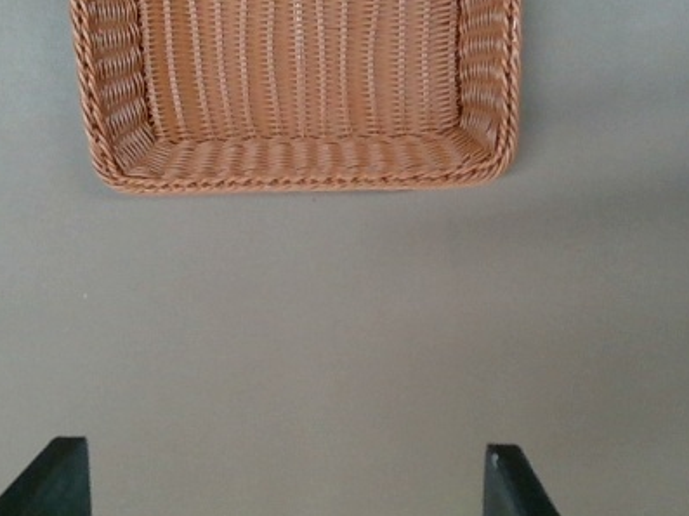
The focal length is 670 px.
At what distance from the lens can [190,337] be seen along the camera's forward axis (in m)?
0.65

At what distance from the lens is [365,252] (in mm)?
621

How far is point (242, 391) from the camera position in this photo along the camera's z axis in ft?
2.17

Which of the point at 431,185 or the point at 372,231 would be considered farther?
the point at 372,231

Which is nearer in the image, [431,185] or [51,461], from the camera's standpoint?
[51,461]

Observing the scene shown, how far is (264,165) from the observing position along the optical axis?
563mm

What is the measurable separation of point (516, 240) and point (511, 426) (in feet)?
0.62

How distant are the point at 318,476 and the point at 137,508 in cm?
19.2

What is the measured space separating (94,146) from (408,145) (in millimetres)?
263

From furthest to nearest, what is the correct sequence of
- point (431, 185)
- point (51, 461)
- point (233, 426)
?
1. point (233, 426)
2. point (431, 185)
3. point (51, 461)

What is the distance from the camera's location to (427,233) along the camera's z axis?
2.022 feet

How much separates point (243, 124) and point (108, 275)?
194 mm

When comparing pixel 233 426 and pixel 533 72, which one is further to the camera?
pixel 233 426

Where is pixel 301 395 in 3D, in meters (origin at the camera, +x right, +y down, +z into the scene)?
(-0.043, 0.133, 0.663)

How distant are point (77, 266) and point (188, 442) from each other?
0.678 feet

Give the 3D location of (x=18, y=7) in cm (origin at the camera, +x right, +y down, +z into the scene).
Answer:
(-28.1, -21.5, 56.0)

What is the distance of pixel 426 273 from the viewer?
2.058 ft

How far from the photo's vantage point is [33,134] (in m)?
0.59

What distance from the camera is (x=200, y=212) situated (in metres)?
0.61

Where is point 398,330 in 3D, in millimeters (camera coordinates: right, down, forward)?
(51, 68, 643)

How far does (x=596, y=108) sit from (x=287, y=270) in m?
0.31

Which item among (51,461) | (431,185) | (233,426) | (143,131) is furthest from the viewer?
(233,426)

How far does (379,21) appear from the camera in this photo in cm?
56.2
